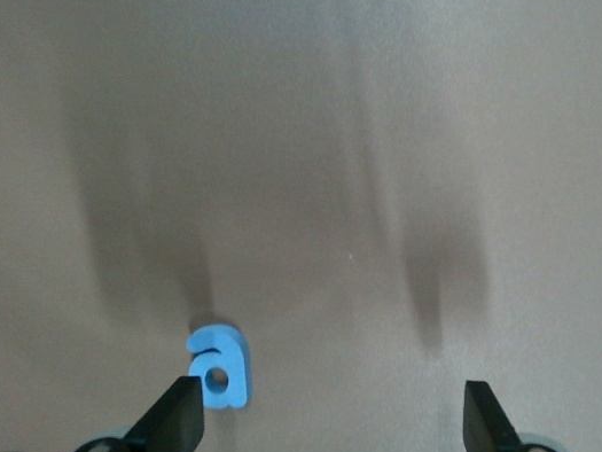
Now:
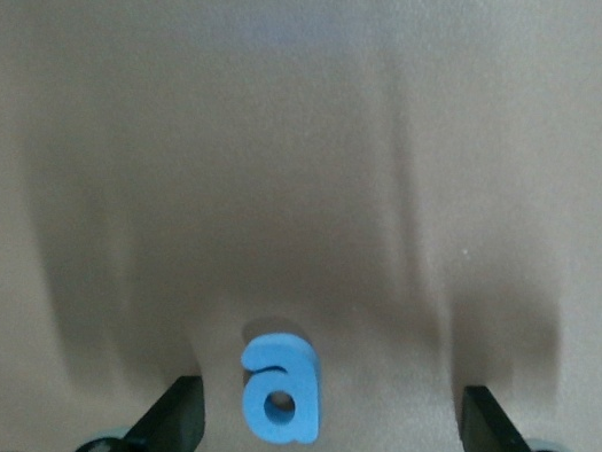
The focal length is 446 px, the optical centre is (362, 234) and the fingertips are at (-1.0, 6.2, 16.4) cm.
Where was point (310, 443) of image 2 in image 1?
[242, 407]
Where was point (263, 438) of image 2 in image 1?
[206, 406]
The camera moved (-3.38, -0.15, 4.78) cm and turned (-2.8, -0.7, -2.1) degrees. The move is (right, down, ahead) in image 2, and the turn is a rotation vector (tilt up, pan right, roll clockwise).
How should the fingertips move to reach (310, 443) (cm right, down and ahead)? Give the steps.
Same point in image 1: (242, 407)
Lens distortion: small
Without the rotation = (242, 407) rotated by (2.8, 0.7, 2.1) degrees = (244, 378)
Disparity in x = 244 - 310 = -66 px
Pixels from centre = 244 - 362 = -118 px
Depth = (focal length * move right - pixels from centre * move ahead) / disparity = (446 * (-3.38) - (-118) * 4.78) / (-66) = (-1507.48 - (-564.04)) / (-66) = -943.44 / (-66) = 14.3 cm
Right of the camera = (x - centre x) * depth / focal length = (310 - 362) * 14.3 / 446 = -1.7 cm
Down from the camera = (y - centre y) * depth / focal length = (443 - 234) * 14.3 / 446 = 6.7 cm
From the fingertips = (right, down, depth) - fingertips = (-1.7, 6.7, 14.3) - (-1.0, 6.2, 16.4) = (-0.7, 0.5, -2.1) cm
Between the fingers? yes
